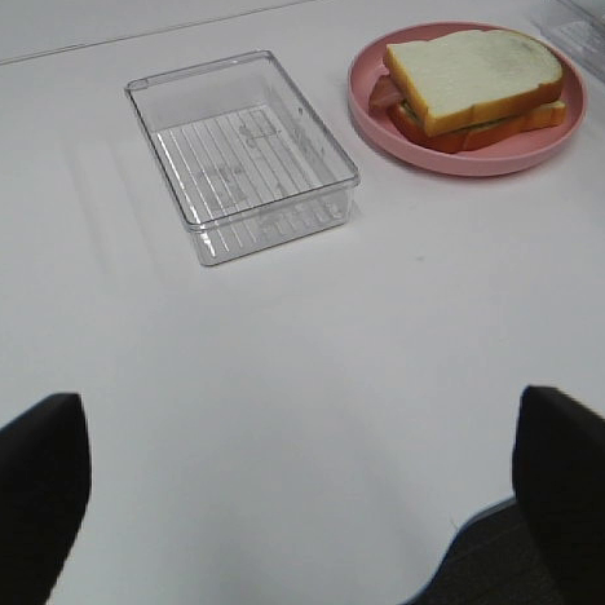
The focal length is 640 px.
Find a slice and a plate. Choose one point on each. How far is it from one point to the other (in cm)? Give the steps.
Slice: at (467, 78), depth ≈ 54.3 cm
Plate: at (528, 149), depth ≈ 54.8 cm
Offset in the image plane ≈ 8.0 cm
Depth offset = 54.8 - 54.3 = 0.5 cm
Straight-line distance = sqrt(offset in the image plane^2 + depth offset^2) = sqrt(8.0^2 + 0.5^2) = 8.0 cm
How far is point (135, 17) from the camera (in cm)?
70.9
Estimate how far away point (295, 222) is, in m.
0.480
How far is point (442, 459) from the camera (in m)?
0.375
